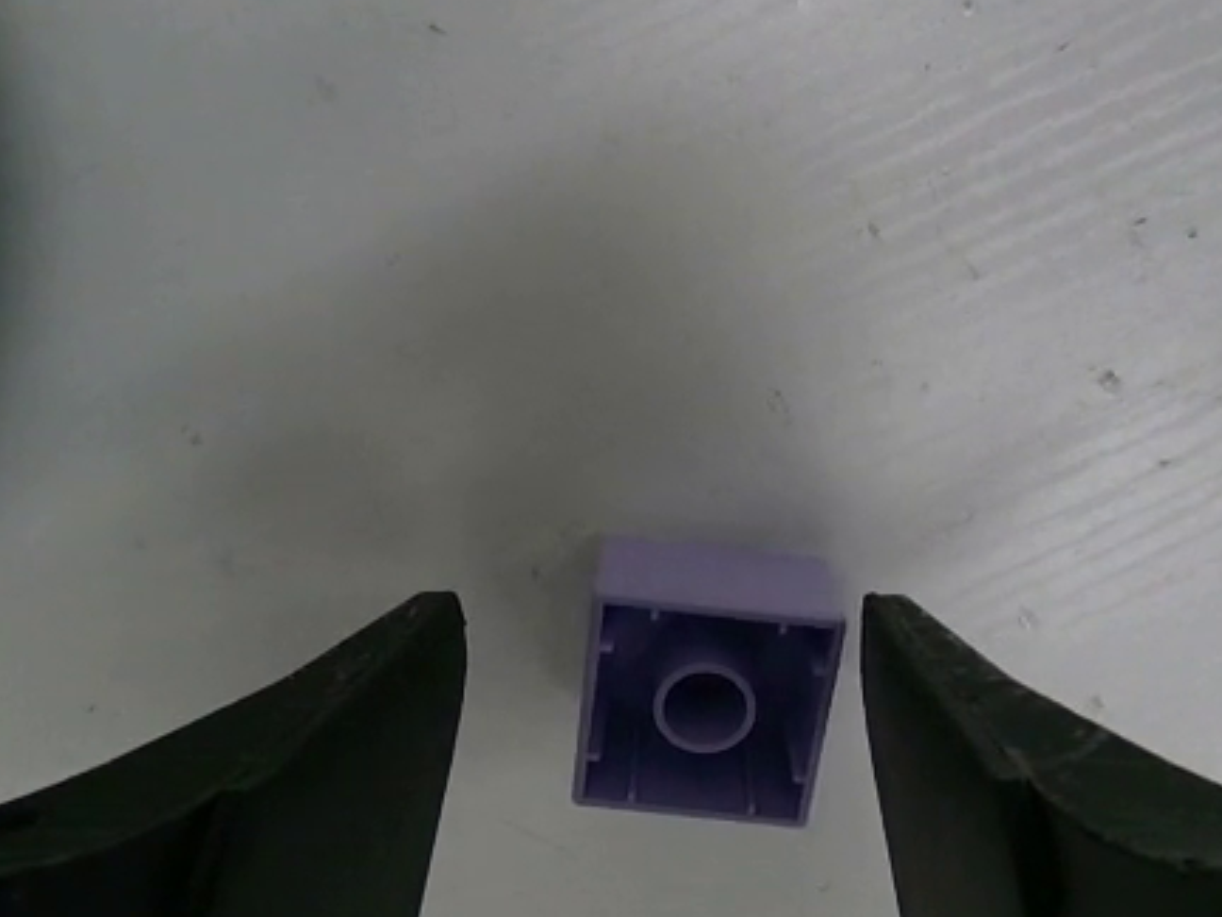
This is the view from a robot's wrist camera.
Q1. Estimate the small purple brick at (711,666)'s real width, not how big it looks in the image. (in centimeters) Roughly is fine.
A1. approximately 3 cm

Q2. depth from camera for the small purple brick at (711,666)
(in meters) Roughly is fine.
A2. approximately 0.14 m

